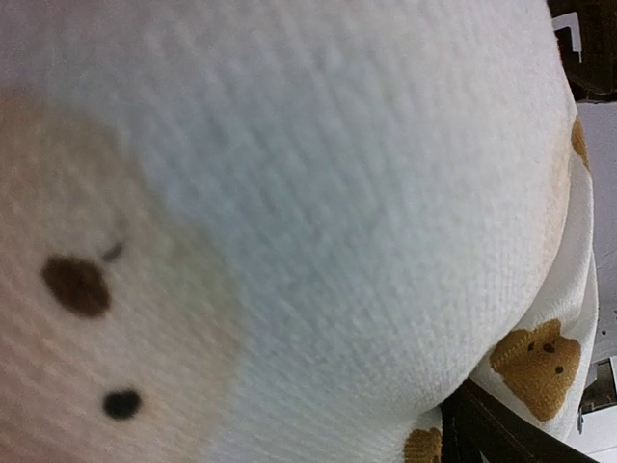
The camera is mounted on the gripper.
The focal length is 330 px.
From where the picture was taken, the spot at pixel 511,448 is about 5 centimetres away.
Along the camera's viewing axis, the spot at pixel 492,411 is 6 centimetres out.
